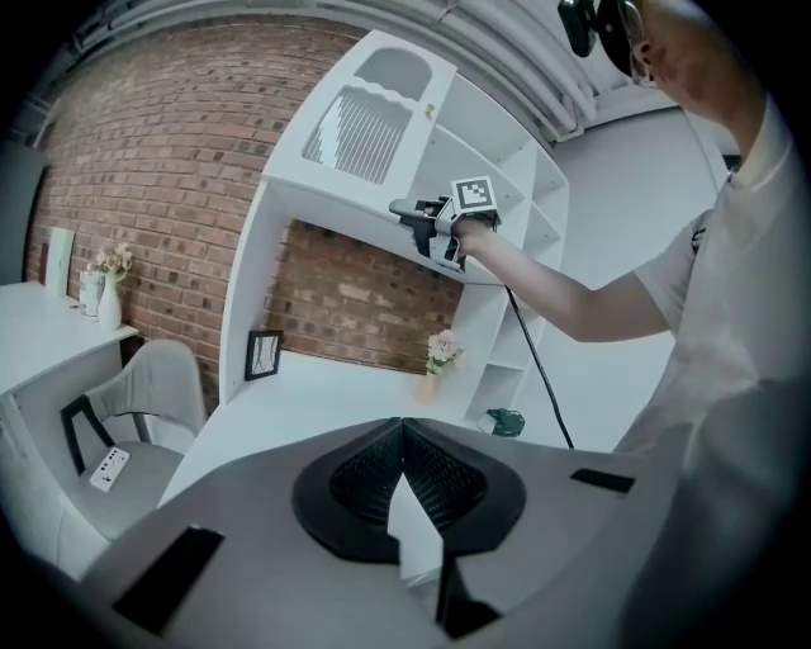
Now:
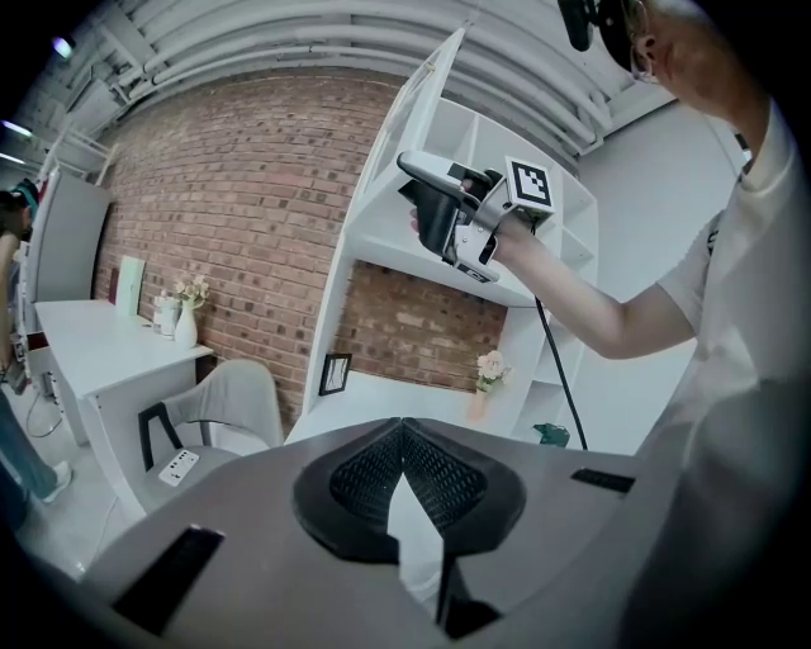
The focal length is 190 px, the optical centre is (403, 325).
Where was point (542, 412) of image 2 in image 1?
[497, 397]
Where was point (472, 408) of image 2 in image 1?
[421, 392]
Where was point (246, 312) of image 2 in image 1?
[170, 284]
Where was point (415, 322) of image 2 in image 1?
[360, 295]
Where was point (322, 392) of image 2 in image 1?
[248, 375]
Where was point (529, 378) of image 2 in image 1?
[483, 361]
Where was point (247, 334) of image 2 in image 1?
[171, 309]
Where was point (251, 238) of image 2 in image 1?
[180, 197]
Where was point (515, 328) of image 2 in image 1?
[471, 307]
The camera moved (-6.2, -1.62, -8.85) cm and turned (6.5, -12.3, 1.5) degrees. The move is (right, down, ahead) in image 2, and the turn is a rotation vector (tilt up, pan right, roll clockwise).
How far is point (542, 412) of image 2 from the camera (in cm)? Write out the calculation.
Match in image 1: (497, 397)
Lens distortion: too large to triangulate
Estimated depth ≈ 73.1 cm
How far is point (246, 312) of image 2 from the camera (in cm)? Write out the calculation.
Match in image 1: (170, 284)
Lens distortion: too large to triangulate
Estimated depth ≈ 69.5 cm
